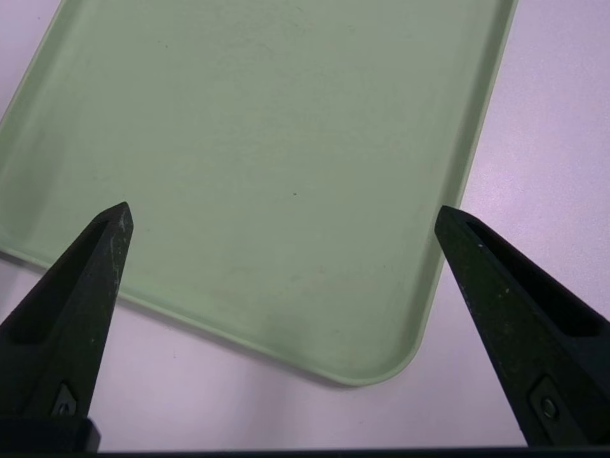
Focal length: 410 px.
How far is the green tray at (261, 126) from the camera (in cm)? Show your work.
Real size ≈ 27.4 cm
Edges: (24, 76), (461, 201)
Size in the image = √((461 - 24)² + (201 - 76)²) = 455 px
Depth = focal length · real size / size in the image = 410 · 27.4 / 455 = 24.7 cm
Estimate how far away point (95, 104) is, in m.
0.26
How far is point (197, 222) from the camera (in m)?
0.24
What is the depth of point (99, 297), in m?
0.10
